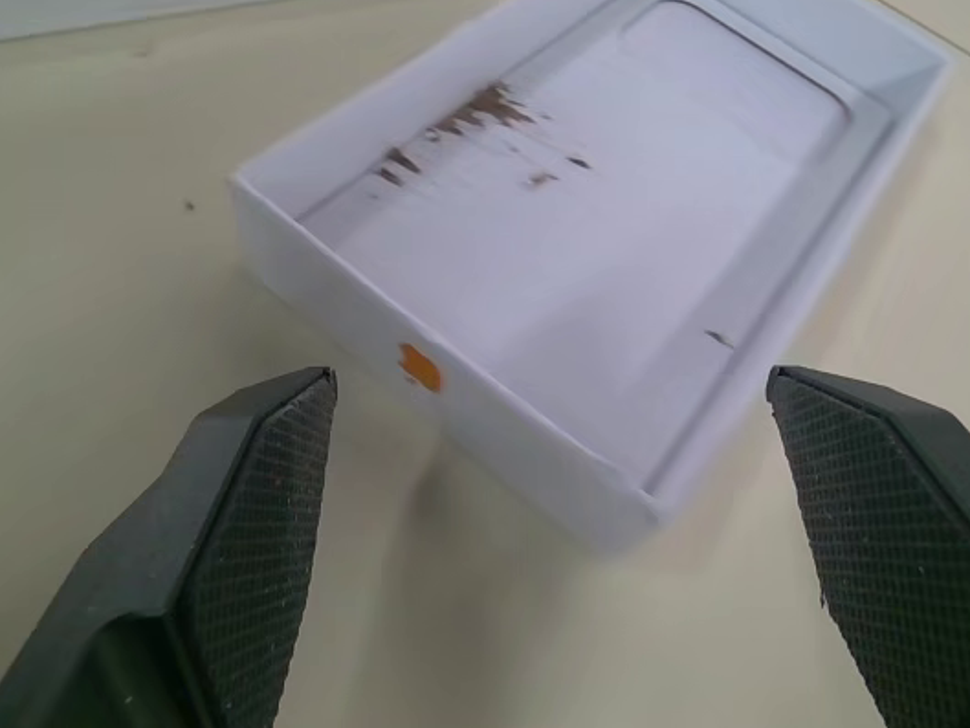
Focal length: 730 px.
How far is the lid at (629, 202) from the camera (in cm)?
16.7
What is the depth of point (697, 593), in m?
0.13
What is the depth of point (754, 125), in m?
0.21
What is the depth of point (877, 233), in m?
0.20
